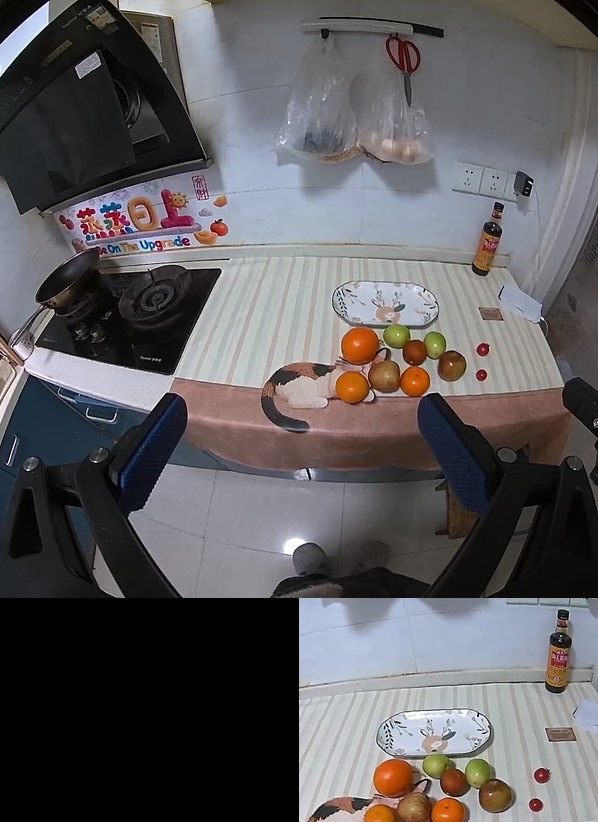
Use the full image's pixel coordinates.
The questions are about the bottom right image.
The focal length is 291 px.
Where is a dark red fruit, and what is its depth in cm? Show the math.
Position in the image: (453, 782)
Edges: (446, 768), (460, 796)
Size in the image = √((460 − 446)² + (796 − 768)²) = 31 px
Actual size ≈ 6.2 cm
Distance from the camera = focal length × actual size ÷ size in the image = 291 × 6.2 ÷ 31 = 58.2 cm
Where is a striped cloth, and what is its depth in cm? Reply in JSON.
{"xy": [327, 745], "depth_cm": 75.9}
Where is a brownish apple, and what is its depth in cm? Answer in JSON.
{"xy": [415, 809], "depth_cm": 53.3}
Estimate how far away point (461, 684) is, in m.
0.880
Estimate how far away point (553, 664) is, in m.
0.750
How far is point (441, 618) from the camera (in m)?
0.738
